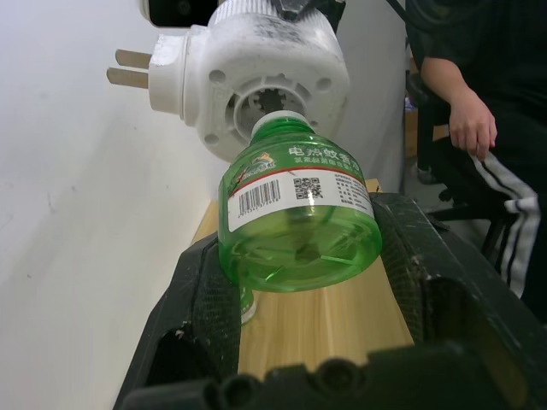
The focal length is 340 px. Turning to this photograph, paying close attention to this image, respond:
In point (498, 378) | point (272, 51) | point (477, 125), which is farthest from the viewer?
point (477, 125)

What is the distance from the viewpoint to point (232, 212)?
0.08m

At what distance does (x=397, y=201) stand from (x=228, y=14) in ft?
0.28

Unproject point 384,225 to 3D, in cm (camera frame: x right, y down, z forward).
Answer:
(2.6, 0.5, 8.0)

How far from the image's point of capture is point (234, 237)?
7.6 centimetres

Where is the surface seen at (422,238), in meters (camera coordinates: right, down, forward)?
(0.031, 0.007, 0.069)

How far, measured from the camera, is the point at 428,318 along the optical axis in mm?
65

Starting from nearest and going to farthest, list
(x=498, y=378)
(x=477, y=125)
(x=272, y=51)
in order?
(x=498, y=378) → (x=272, y=51) → (x=477, y=125)

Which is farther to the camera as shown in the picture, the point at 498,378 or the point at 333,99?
the point at 333,99

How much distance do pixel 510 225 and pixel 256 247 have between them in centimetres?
99.7

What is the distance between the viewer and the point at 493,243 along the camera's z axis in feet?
2.91

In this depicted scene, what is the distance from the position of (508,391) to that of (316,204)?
0.157 ft

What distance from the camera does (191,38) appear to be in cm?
11.6

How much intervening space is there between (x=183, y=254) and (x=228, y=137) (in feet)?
0.19

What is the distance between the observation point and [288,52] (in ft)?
0.36

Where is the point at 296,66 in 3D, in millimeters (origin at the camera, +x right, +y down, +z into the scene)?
(7, -46, 111)

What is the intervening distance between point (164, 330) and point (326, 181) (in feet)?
0.15

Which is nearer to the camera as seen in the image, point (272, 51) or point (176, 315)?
point (176, 315)

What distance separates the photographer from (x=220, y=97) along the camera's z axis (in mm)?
116

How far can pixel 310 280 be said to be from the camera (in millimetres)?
95

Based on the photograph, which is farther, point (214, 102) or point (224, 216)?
point (214, 102)

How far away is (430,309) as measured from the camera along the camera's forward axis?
64 millimetres

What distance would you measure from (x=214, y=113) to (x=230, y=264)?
0.206 ft
